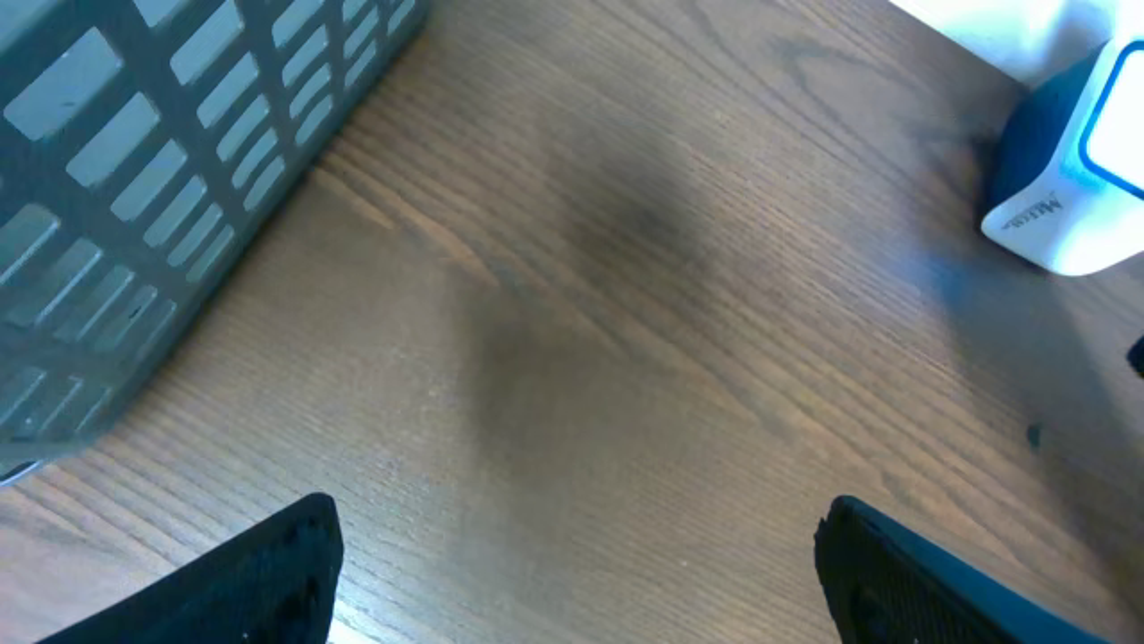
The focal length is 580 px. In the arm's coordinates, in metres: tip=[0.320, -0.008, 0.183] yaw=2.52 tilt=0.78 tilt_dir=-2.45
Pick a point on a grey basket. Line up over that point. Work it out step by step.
Grey basket: pixel (176, 99)
Spot straight below the gripper: (469, 508)
Error right in the image ≈ -0.098 m
Error up in the image ≈ 0.106 m
Image right, in the arm's axes = (cos(yaw), sin(yaw)) = (cos(2.52), sin(2.52)) = (-0.813, 0.582)
Image up, in the arm's axes = (-sin(yaw), cos(yaw)) = (-0.582, -0.813)
Move = error right × image right + error up × image up = -0.098 × (-0.813, 0.582) + 0.106 × (-0.582, -0.813) = (0.018, -0.143) m
Target = tip + move = (0.320, -0.008) + (0.018, -0.143) = (0.338, -0.151) m
Distance to move = √(0.018² + (-0.143)²) = 0.144 m
Lined up to begin with (within 0.02 m)? 0.144 ≥ 0.02, so no
